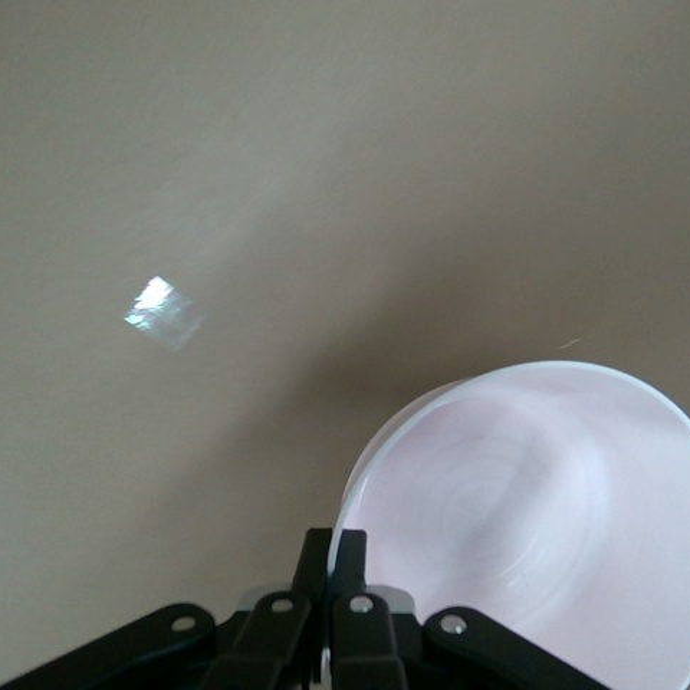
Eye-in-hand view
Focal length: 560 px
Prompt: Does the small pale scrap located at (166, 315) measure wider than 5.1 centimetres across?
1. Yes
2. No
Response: 2

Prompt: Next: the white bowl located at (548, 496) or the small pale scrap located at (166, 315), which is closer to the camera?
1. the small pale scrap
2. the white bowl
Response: 2

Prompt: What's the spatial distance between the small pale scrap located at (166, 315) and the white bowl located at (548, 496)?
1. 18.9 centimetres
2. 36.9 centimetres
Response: 1

